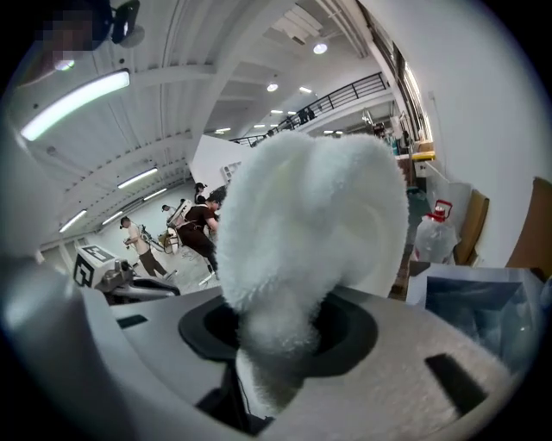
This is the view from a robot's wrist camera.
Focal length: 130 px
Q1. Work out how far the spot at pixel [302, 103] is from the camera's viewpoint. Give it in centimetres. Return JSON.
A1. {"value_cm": 534}

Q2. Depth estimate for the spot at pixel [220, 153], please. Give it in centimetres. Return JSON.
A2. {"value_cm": 526}

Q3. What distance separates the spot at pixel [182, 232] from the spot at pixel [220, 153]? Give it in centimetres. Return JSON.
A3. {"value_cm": 495}

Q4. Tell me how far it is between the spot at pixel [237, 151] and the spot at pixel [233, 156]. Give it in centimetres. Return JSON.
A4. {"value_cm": 41}

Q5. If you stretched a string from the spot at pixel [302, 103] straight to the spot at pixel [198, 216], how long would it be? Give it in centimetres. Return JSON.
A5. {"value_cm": 725}

